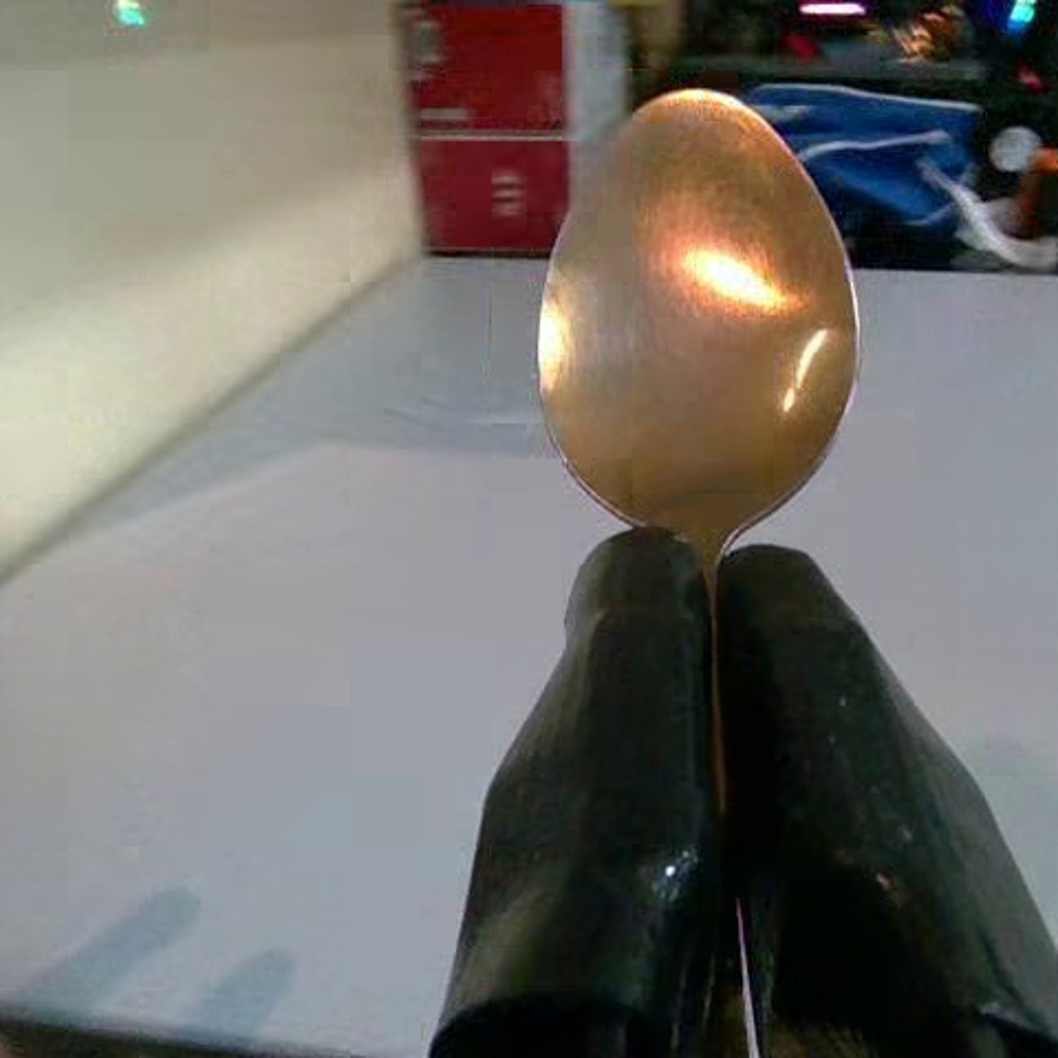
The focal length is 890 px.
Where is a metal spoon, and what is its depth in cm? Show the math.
Position in the image: (699, 307)
Opposite edges: (609, 509), (788, 150)
Span in the image = sqrt((788 - 609)**2 + (509 - 150)**2) = 401 px
Real span ~ 5.3 cm
Distance = focal length * real span / span in the image = 890 * 5.3 / 401 = 11.8 cm
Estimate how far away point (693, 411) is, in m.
0.115
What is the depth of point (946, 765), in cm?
6.5
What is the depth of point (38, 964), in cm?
21.6
